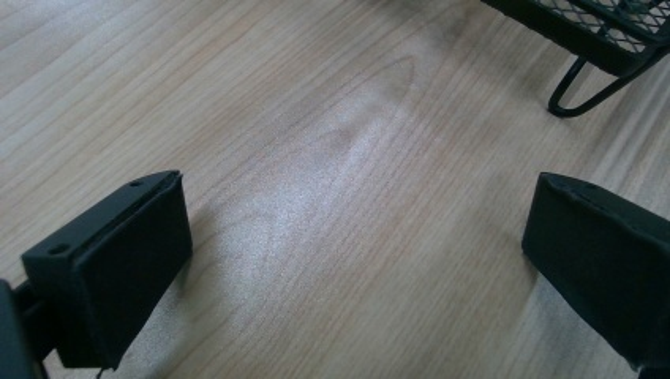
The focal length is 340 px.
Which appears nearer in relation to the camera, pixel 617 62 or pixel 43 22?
pixel 617 62

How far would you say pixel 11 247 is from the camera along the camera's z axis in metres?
0.12

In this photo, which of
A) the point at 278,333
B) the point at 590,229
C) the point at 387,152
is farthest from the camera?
the point at 387,152

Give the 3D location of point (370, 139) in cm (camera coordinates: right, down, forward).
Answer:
(1.5, -2.1, 14.5)

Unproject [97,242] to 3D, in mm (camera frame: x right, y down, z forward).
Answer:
(-46, 10, 65)

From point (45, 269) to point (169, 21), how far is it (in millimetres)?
139

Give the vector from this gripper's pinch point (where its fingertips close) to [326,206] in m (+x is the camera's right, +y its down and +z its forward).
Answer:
(-0.013, 0.004, 0.024)

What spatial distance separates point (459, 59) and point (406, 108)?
38 millimetres

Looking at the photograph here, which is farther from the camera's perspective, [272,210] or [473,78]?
[473,78]

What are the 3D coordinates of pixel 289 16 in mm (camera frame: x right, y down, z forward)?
(-22, -83, 163)

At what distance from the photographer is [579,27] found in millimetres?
122

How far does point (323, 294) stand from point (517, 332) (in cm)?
7.2

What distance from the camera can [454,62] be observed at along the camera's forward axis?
0.523 ft

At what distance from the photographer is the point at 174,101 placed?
0.481 feet

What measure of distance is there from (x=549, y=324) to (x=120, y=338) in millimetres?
135

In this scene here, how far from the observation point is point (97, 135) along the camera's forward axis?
0.14 m

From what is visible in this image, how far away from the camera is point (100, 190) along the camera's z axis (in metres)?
0.13

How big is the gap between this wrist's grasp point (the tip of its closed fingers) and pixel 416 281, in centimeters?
4.1

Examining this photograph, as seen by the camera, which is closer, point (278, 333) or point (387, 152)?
point (278, 333)

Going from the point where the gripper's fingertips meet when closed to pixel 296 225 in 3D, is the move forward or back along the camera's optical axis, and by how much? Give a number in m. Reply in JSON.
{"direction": "forward", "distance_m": 0.021}

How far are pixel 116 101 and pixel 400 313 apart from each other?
0.14 metres

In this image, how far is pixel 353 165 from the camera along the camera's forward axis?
5.57 inches

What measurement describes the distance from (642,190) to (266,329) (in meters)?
0.16

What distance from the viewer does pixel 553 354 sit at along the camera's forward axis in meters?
0.12

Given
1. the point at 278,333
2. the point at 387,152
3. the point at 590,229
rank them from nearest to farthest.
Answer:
the point at 590,229
the point at 278,333
the point at 387,152

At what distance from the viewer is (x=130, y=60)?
0.499 feet

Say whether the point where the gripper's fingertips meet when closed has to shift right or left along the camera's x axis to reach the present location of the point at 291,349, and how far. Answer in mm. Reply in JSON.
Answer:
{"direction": "left", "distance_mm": 25}
